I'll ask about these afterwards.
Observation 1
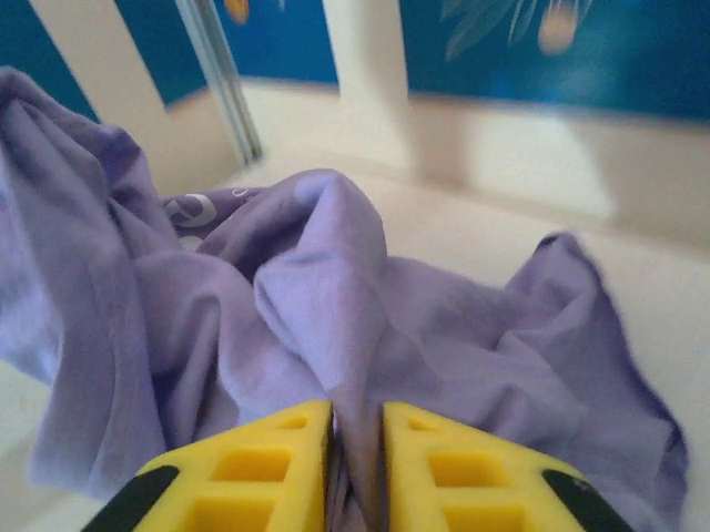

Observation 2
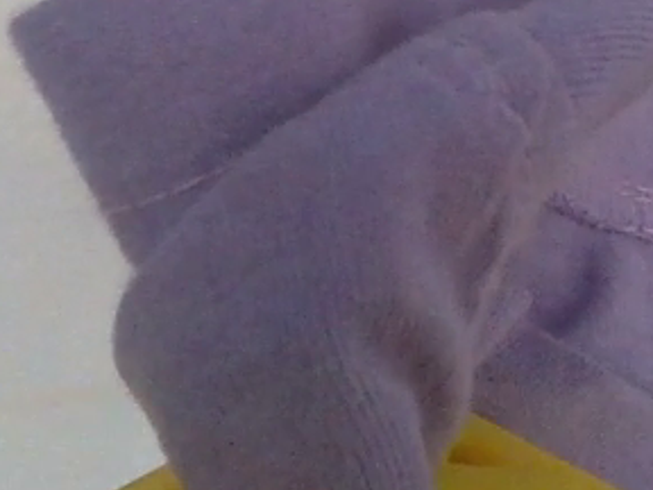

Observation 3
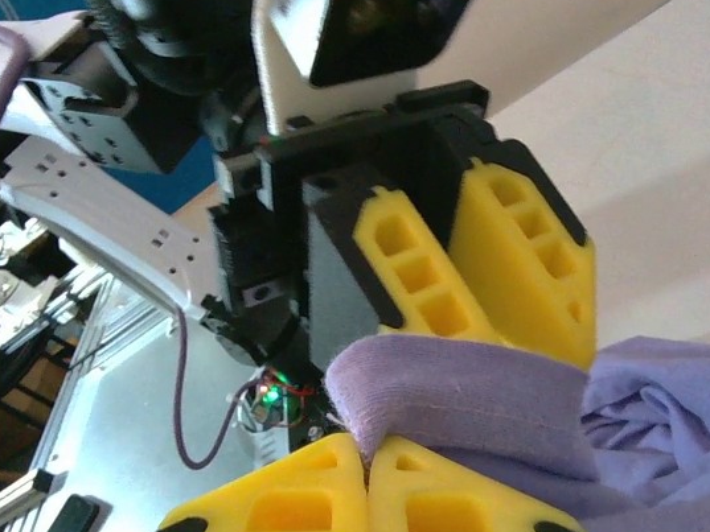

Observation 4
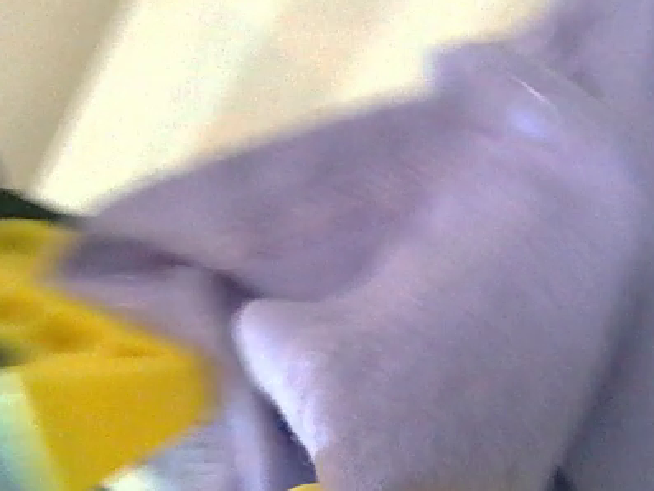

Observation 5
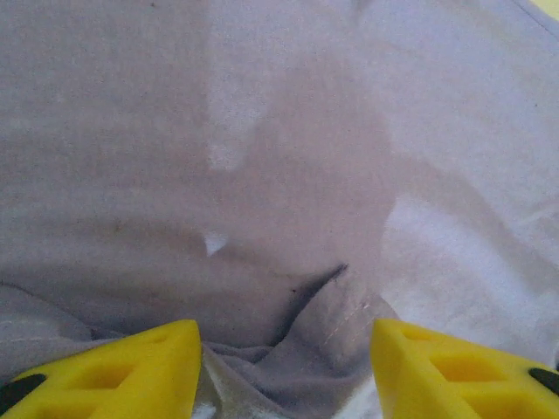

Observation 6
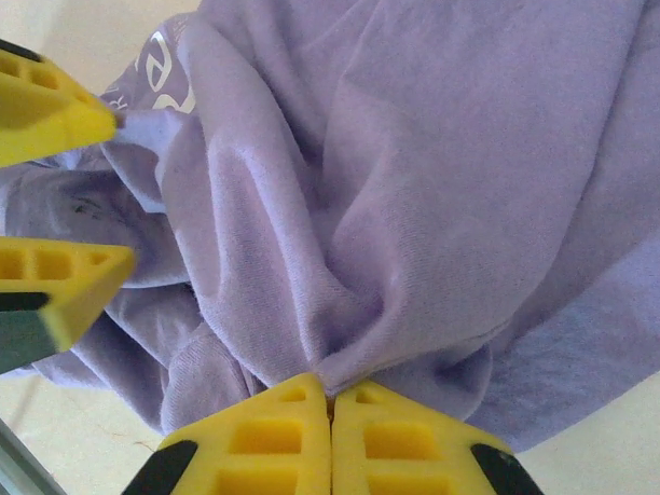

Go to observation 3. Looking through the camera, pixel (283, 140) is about 5.5 inches away.
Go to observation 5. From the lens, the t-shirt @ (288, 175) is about 4.8 inches away.
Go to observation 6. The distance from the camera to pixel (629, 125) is 5.4 inches.
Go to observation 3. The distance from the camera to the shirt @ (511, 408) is 4.1 inches.
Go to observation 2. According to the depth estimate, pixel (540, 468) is 3.2 inches from the camera.
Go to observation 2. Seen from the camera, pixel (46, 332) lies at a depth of 9.3 inches.
